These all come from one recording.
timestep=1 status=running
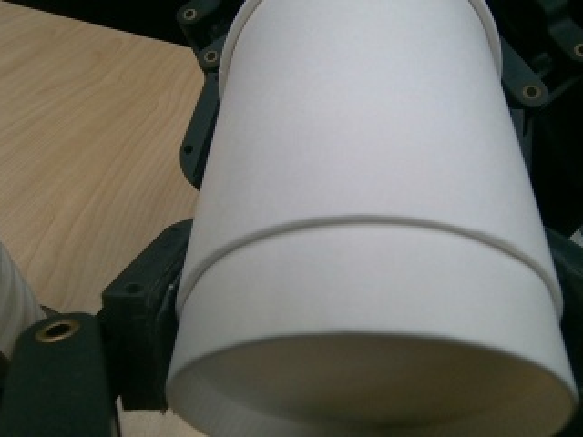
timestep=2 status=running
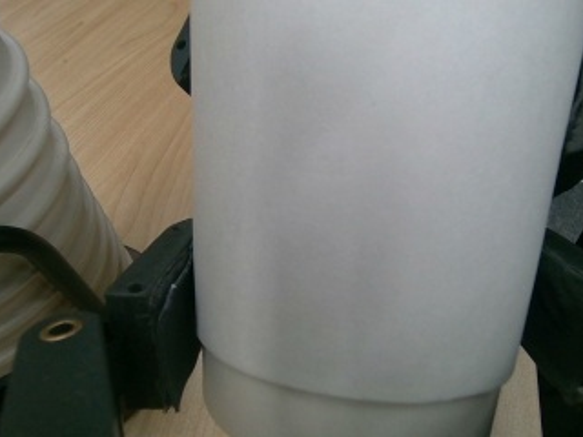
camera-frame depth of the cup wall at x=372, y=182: 54 mm.
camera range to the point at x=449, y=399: 62 mm.
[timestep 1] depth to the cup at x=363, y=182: 54 mm.
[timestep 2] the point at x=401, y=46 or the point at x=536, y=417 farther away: The point at x=536, y=417.
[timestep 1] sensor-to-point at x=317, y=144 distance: 59 mm.
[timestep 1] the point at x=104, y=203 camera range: 287 mm.
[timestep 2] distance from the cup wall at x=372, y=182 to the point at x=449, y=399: 38 mm.
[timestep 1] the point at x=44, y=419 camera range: 49 mm.
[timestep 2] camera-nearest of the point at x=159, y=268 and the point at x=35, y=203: The point at x=159, y=268.
